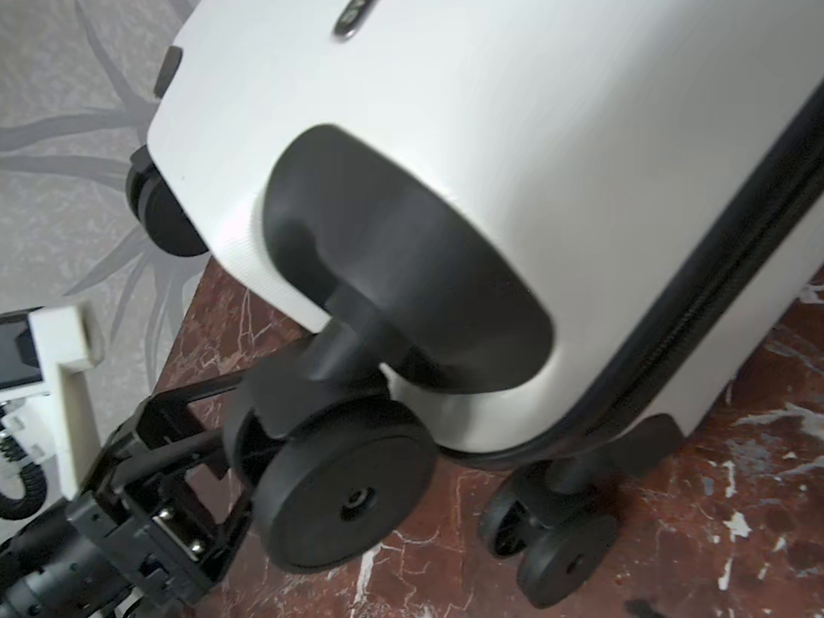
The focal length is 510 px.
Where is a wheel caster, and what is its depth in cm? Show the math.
Location: (348, 476)
Endpoints: (265, 547), (417, 419)
Size in pixels = √((417 − 265)² + (547 − 419)²) = 199 px
Real size ≈ 5.2 cm
Distance = focal length × real size ÷ size in pixels = 510 × 5.2 ÷ 199 = 13.3 cm
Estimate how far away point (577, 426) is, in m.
0.164
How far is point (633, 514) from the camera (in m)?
0.270
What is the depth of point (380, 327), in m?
0.132
